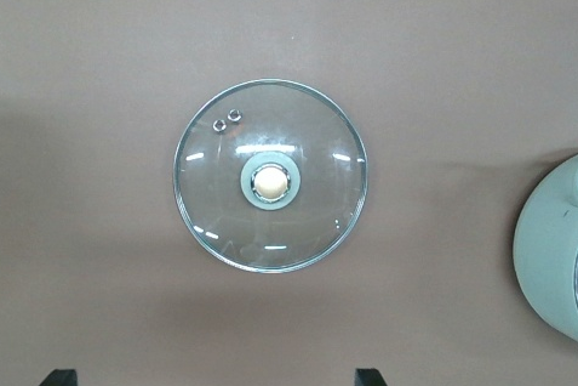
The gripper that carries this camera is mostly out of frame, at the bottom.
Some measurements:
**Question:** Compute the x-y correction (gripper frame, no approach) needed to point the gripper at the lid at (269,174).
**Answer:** Right: 3.7 cm; up: 6.0 cm.

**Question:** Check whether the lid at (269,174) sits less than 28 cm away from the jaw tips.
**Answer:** No.

